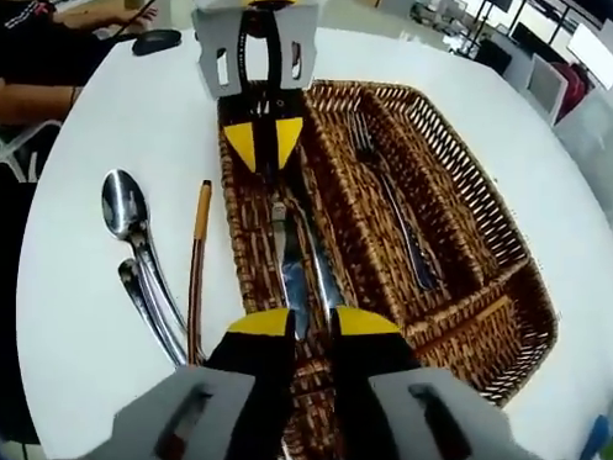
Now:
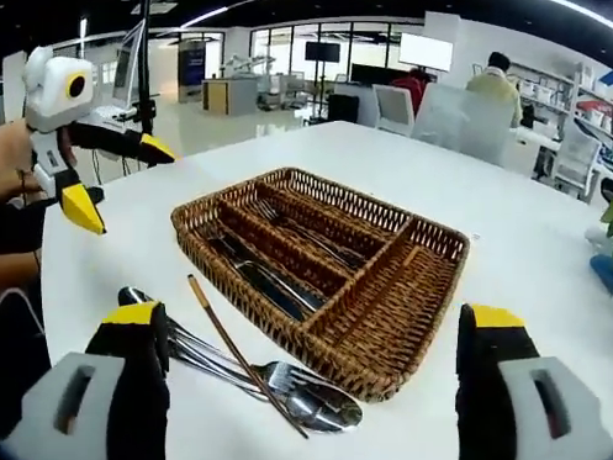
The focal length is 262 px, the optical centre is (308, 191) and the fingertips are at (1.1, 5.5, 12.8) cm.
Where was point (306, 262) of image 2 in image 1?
[361, 253]
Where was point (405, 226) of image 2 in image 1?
[514, 269]
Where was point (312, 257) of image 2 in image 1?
[373, 248]
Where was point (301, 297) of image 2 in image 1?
[325, 294]
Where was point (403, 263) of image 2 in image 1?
[479, 314]
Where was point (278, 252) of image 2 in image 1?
[337, 207]
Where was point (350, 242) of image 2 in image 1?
[440, 245]
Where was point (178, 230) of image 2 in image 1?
[220, 116]
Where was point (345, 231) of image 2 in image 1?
[443, 227]
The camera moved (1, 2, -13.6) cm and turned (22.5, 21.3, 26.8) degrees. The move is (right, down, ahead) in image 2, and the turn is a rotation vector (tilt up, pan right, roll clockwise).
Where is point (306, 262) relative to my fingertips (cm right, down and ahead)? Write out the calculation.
In image 1: (361, 253)
Lens distortion: small
Corrected for the turn = (361, 253) rotated by (-22.5, -21.3, -26.8) degrees = (318, 359)
Shift in y = 359 - 262 = 97 px
Pixels from centre = 359 - 191 = 168 px
Depth = (focal length * move down - pixels from centre * move ahead) / shift = (262 * 2 - 168 * (-13.6)) / 97 = (524 - (-2284.8)) / 97 = 2808.8 / 97 = 29.0 cm
Right of the camera: about -0.2 cm
Down from the camera: about 8.0 cm
Offset = (right, down, depth) - fingertips = (-0.2, 8.0, 29.0) - (1.1, 5.5, 12.8) = (-1.3, 2.5, 16.2) cm
Would the fingertips close on that exact spot? no
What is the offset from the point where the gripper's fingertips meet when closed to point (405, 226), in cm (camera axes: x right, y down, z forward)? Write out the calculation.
In image 1: (514, 269)
Lens distortion: too large to triangulate
Depth by eye: about 34.1 cm
Right of the camera: about 13.3 cm
Down from the camera: about 4.7 cm
Offset = (right, down, depth) - fingertips = (13.3, 4.7, 34.1) - (1.1, 5.5, 12.8) = (12.2, -0.8, 21.3) cm
Would the fingertips close on that exact spot? no
